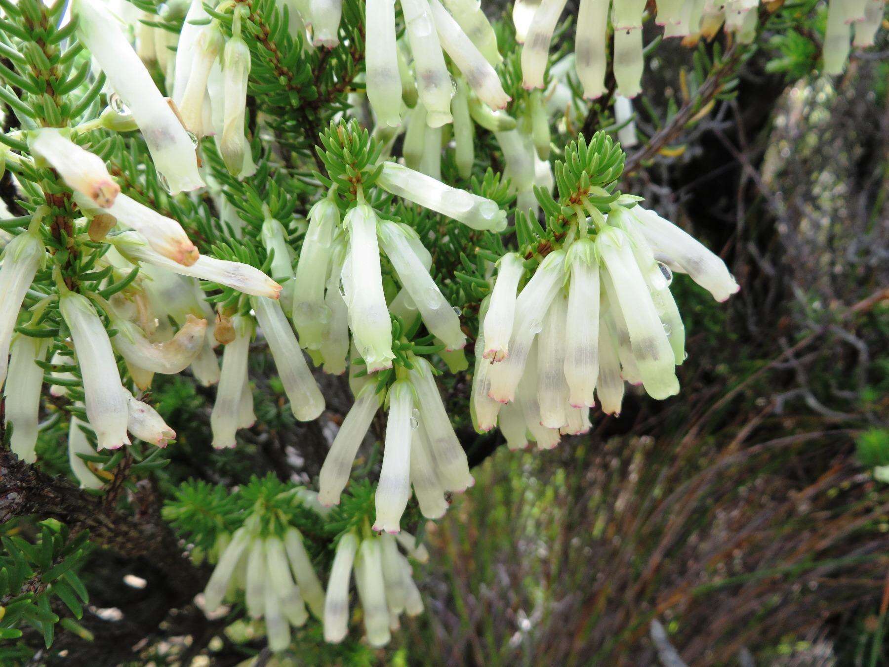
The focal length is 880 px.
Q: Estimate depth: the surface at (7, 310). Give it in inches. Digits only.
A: 4.3
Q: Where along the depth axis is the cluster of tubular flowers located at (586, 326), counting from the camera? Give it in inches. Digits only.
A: 4.6
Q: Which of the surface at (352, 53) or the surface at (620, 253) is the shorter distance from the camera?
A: surface at (620, 253)
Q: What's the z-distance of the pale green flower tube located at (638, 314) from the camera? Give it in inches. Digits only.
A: 4.5
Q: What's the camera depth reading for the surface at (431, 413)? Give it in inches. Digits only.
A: 5.2
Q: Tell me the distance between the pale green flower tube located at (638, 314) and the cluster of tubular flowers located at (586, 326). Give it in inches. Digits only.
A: 0.3
